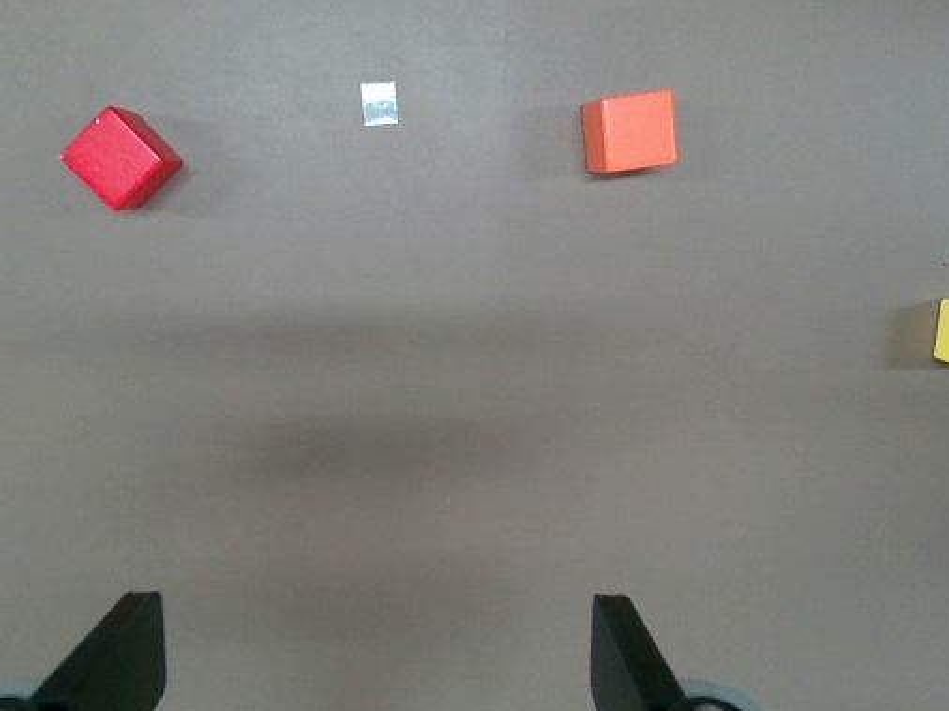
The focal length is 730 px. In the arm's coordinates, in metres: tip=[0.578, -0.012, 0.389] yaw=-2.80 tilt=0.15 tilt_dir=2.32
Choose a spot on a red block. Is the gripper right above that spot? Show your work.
Red block: at (117, 154)
Going straight down, the gripper lands at: (379, 299)
Error right in the picture ≈ -0.166 m
Error up in the picture ≈ 0.110 m
Picture right, in the arm's axes = (cos(yaw), sin(yaw)) = (cos(-2.80), sin(-2.80)) = (-0.942, -0.335)
Picture up, in the arm's axes = (-sin(yaw), cos(yaw)) = (0.335, -0.942)
Move = error right × picture right + error up × picture up = -0.166 × (-0.942, -0.335) + 0.110 × (0.335, -0.942) = (0.193, -0.048) m
Goal = tip + move = (0.578, -0.012) + (0.193, -0.048) = (0.771, -0.060) m
Distance to move = √(0.193² + (-0.048)²) = 0.199 m
Lined up (within 0.02 m)? 0.199 ≥ 0.02, so no
